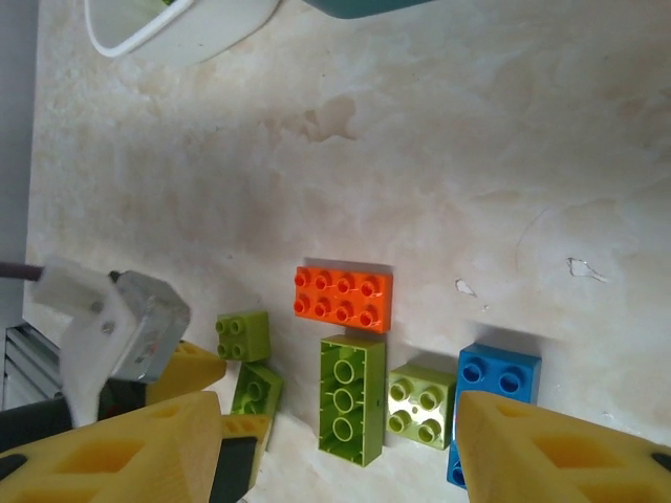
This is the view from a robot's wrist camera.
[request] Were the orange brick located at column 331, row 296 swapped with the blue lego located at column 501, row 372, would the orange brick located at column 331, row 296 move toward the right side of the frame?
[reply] yes
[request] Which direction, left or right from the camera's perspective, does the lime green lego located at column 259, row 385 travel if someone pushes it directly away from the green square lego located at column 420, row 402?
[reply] left
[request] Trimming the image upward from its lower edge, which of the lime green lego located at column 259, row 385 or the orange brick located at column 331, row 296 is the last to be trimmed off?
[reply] the orange brick
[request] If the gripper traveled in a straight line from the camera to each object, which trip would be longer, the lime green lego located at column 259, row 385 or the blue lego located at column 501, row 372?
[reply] the lime green lego
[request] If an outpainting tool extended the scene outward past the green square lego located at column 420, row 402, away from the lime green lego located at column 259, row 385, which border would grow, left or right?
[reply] right
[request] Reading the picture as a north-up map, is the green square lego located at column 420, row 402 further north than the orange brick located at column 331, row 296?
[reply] no
